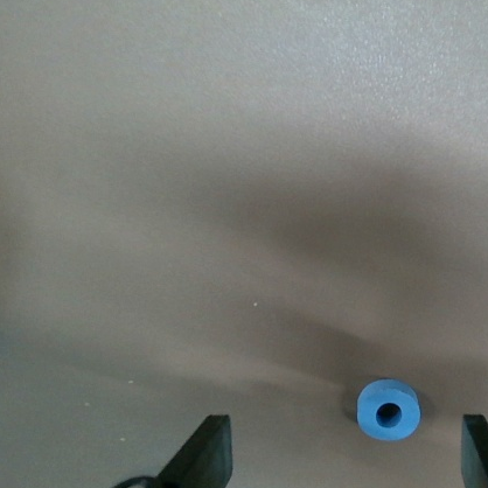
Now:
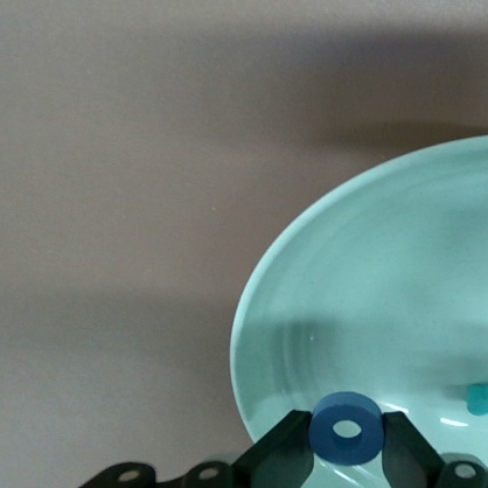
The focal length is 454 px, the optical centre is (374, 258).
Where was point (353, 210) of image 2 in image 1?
out of view
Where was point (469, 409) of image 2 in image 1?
out of view
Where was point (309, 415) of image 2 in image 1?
on the gripper
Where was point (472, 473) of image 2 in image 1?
on the gripper
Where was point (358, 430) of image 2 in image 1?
moved
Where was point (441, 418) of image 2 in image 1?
out of view
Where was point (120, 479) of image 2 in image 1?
on the gripper
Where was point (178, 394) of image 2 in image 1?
out of view
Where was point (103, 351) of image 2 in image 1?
out of view
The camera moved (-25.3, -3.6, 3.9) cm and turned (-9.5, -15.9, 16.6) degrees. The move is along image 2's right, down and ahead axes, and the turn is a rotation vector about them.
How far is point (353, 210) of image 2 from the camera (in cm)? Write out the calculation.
In image 1: out of view, so can't triangulate
Depth ~ 14.0 cm
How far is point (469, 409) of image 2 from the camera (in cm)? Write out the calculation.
In image 1: out of view, so can't triangulate
Depth ~ 17.7 cm
